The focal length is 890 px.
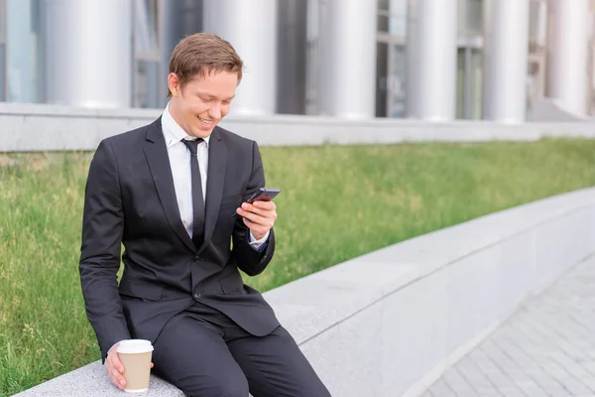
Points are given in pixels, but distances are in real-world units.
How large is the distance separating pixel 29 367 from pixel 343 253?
364 cm

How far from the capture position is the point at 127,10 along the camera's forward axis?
448 inches

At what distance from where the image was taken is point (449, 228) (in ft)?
25.1

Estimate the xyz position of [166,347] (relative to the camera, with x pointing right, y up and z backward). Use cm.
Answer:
(-42, -48, -288)

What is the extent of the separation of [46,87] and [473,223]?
6.30 m

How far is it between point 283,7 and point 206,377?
20.8 metres

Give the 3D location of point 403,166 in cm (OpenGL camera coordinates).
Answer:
(135, 41, -1142)

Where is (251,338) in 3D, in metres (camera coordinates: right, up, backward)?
(-0.16, -0.48, -3.07)

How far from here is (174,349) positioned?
9.39 ft

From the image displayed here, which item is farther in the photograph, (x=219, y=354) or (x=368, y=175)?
(x=368, y=175)

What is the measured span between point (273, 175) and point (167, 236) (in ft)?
19.5

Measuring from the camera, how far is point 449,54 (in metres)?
19.5

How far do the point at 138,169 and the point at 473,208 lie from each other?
751cm

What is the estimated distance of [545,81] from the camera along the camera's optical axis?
110 ft

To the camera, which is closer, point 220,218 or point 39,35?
point 220,218

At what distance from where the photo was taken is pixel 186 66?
2803 millimetres

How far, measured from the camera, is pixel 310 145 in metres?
12.8

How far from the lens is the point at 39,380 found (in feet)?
11.6

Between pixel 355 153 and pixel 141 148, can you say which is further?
pixel 355 153

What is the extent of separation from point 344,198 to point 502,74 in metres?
14.8

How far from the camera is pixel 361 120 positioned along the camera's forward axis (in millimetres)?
15391

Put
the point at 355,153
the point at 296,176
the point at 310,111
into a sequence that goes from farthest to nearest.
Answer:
1. the point at 310,111
2. the point at 355,153
3. the point at 296,176

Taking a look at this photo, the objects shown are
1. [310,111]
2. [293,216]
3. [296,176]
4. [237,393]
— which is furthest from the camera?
[310,111]
